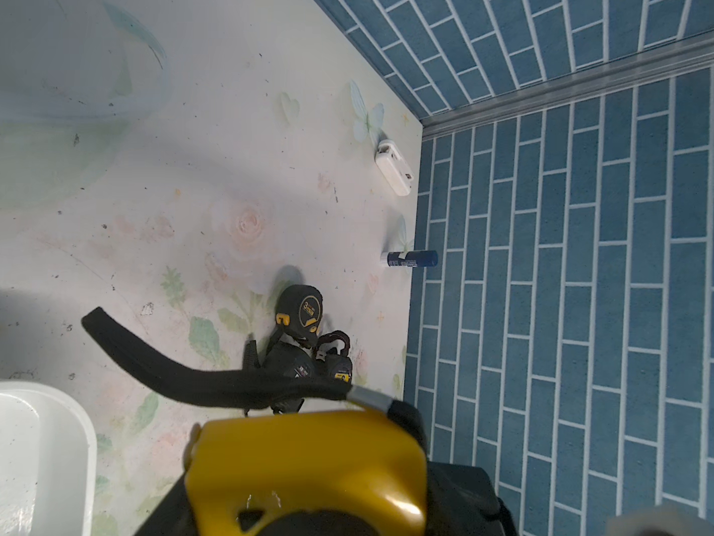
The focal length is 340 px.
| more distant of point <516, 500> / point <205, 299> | Point <516, 500> |
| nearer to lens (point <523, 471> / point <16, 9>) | Point <16, 9> |
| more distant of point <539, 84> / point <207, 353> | Point <539, 84> |
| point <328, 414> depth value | 8 centimetres |
